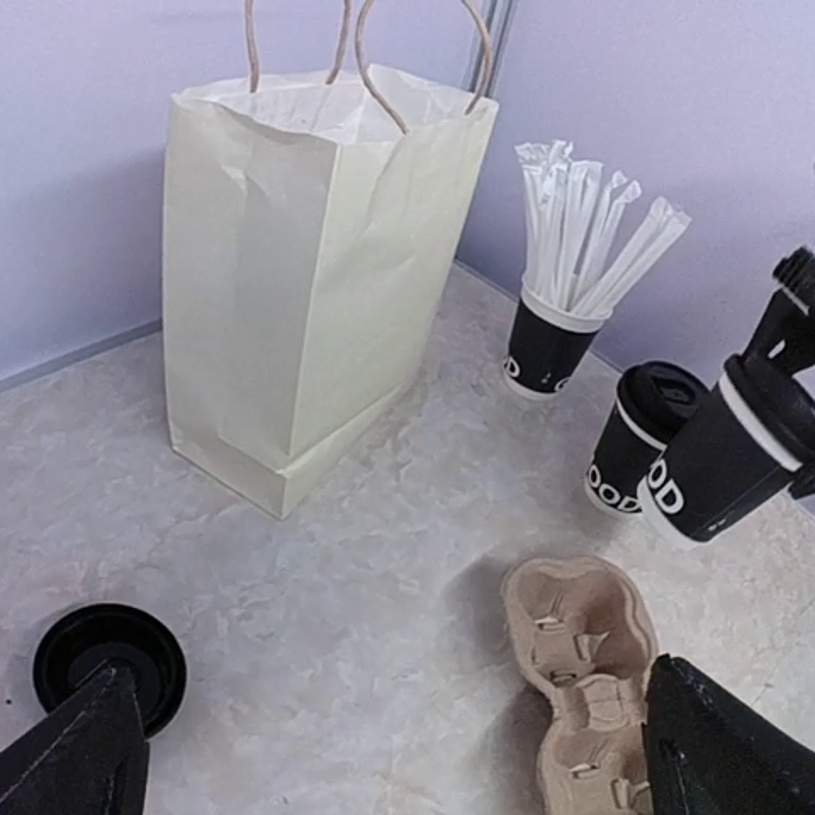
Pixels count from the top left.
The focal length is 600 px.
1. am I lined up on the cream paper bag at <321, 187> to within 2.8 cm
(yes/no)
no
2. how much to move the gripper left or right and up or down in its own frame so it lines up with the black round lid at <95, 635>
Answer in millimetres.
The in-plane displacement from the gripper axis to the black round lid at <95, 635> amounts to 175 mm left and 174 mm down.
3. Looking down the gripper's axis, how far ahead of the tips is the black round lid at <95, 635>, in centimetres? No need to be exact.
Around 16 cm forward.
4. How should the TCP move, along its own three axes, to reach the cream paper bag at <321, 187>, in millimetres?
Move 29 mm left, 63 mm up and 217 mm forward.
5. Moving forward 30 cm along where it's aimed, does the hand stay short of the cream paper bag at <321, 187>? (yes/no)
no
